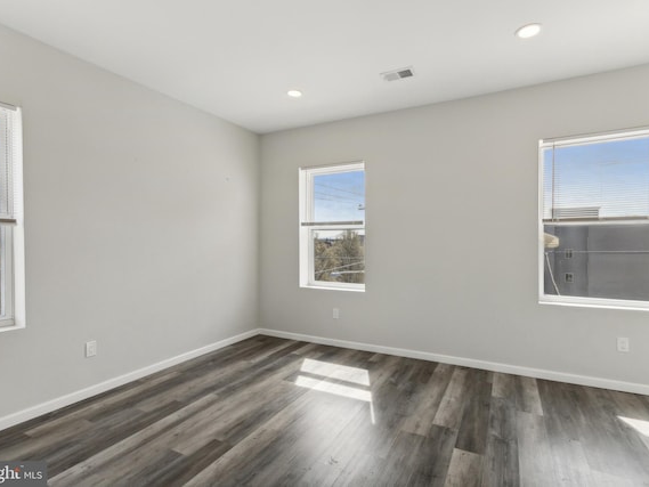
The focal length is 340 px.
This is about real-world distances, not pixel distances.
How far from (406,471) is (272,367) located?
6.02 ft

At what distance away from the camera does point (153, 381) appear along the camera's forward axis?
10.2 ft

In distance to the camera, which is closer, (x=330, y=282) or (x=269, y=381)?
(x=269, y=381)

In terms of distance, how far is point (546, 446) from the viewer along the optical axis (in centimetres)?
205

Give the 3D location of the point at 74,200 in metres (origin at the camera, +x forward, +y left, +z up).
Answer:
(2.69, 1.93, 0.34)

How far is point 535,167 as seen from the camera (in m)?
3.05

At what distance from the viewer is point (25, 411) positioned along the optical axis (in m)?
2.42

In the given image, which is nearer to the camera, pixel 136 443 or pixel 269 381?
pixel 136 443

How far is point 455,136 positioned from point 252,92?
2.05 metres

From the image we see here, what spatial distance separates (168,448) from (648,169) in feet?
13.6

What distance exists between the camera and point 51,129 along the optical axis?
2.56 metres

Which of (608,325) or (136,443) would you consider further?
(608,325)

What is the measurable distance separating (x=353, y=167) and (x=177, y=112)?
1974 mm

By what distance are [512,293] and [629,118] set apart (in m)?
1.72

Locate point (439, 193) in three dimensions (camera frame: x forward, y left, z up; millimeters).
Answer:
(3472, -1188, 516)

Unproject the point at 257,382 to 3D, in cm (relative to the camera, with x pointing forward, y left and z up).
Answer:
(306, 60, -124)

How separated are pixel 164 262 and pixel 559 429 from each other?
3519 mm

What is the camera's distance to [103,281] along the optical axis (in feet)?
9.51

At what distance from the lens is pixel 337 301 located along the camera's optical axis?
13.4ft

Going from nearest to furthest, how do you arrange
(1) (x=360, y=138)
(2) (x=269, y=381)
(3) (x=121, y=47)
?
(3) (x=121, y=47) < (2) (x=269, y=381) < (1) (x=360, y=138)

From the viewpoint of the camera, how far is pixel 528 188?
3.08m

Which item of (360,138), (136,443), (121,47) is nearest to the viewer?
(136,443)

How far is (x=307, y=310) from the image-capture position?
14.1 feet
